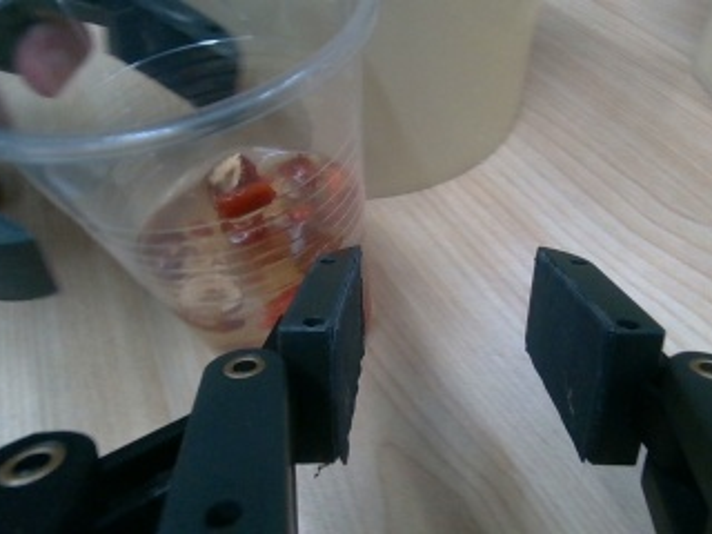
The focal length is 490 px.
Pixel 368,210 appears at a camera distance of 7.1 inches.
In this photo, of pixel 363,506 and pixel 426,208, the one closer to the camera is pixel 363,506.
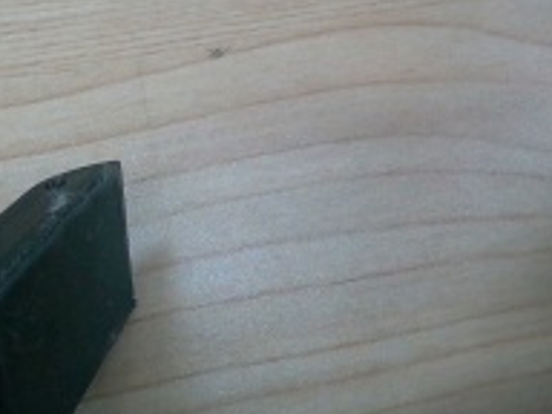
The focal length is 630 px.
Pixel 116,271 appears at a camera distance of 3.4 inches.
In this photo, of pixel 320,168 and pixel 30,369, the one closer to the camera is pixel 30,369.
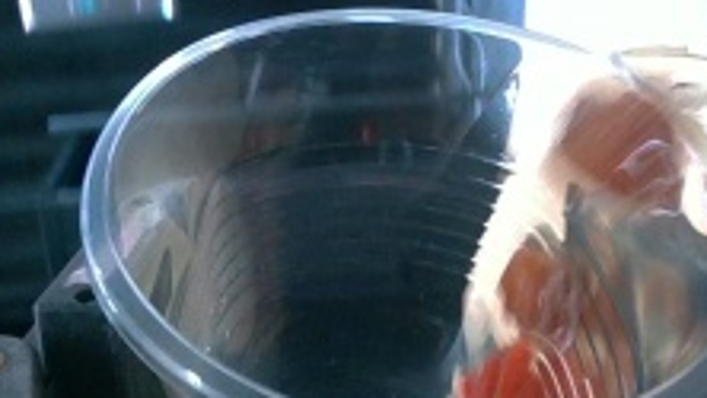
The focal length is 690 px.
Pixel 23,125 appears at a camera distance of 77.4 inches.
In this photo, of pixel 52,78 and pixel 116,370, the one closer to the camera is pixel 116,370.
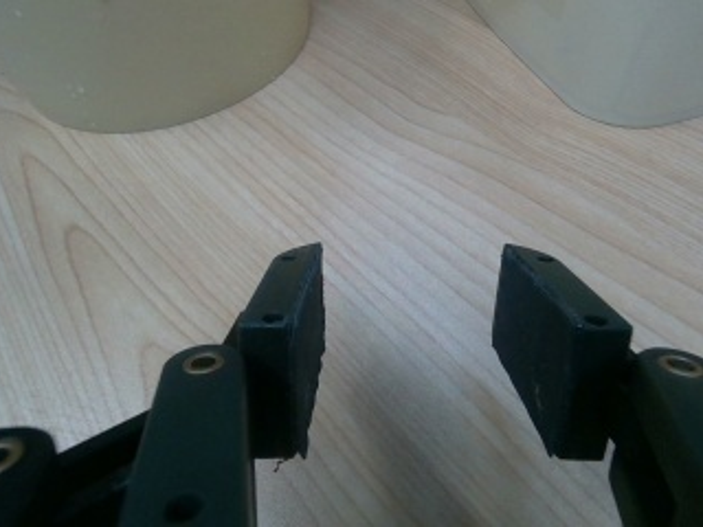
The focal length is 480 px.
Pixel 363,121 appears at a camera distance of 7.1 inches.
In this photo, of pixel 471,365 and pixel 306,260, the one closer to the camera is pixel 306,260.
